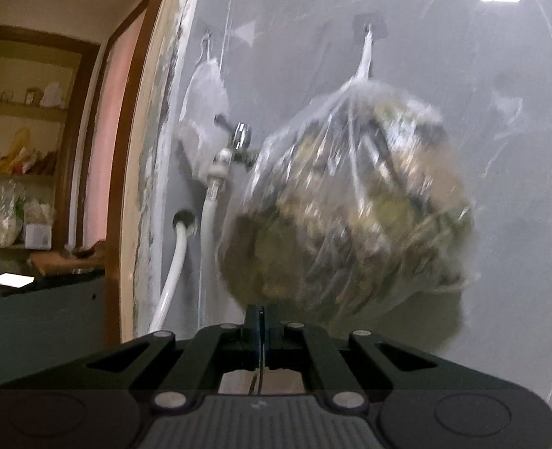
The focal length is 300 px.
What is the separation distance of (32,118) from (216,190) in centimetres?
151.4

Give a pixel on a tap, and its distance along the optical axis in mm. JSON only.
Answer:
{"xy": [239, 137], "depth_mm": 433}

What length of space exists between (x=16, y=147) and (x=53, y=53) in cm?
59.0

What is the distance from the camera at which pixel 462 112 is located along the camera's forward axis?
0.974 feet

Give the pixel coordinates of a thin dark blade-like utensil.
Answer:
[261, 347]

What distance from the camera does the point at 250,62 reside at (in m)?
0.52

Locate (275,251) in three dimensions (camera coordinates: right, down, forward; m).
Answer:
(0.000, 0.024, 0.261)

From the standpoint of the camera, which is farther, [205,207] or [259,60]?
[259,60]

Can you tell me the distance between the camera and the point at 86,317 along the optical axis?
0.76m

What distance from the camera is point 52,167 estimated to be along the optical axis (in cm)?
127.1

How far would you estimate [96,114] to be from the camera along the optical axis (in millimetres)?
1318

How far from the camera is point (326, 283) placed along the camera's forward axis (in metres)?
0.25

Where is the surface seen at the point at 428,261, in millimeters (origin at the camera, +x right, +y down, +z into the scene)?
(125, 29, 226)

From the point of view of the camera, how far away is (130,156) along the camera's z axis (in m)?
0.51

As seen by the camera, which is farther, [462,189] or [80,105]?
[80,105]

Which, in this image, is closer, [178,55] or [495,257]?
[495,257]

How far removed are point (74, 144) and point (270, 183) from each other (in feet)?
5.09

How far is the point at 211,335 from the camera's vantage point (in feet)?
0.28

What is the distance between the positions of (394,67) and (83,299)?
3.103ft
